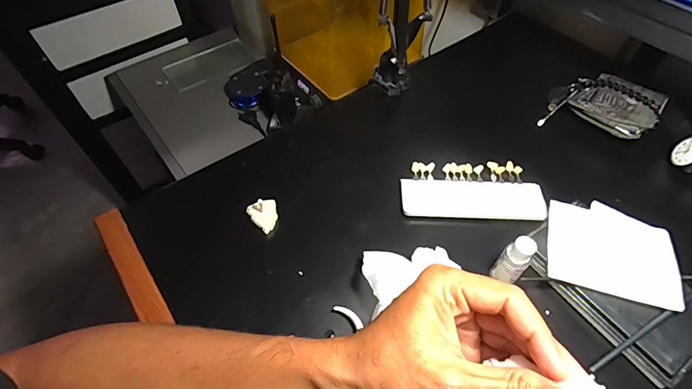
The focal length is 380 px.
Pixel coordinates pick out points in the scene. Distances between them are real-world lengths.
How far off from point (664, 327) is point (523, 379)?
0.21 meters

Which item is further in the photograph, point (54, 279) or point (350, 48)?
point (54, 279)

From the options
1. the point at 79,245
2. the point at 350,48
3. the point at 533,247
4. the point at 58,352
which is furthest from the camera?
the point at 79,245

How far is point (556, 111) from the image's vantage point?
1.611 feet

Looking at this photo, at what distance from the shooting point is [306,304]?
1.144ft

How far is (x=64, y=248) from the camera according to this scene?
1233 millimetres

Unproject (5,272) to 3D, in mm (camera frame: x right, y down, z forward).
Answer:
(-1083, 248, 1212)

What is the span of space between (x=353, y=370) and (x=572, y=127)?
0.43 metres

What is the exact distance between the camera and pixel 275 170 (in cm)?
46.1

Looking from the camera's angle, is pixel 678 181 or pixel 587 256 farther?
pixel 678 181

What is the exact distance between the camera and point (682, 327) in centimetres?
31.4

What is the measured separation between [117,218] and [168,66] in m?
0.65

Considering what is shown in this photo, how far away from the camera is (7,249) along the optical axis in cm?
122.5

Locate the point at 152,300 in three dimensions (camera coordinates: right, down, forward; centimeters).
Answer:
(-17.5, 9.6, 34.6)

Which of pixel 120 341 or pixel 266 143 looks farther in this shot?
pixel 266 143

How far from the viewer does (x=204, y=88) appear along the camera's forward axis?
1045 millimetres

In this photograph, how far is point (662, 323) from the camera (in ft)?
1.03

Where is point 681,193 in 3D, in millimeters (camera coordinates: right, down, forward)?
(375, -1, 427)

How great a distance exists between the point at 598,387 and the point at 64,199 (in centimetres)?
162.0

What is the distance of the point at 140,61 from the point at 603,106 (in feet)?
3.18

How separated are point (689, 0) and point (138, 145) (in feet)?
3.96

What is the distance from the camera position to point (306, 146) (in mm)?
471

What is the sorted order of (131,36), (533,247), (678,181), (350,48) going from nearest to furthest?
(533,247) < (678,181) < (350,48) < (131,36)
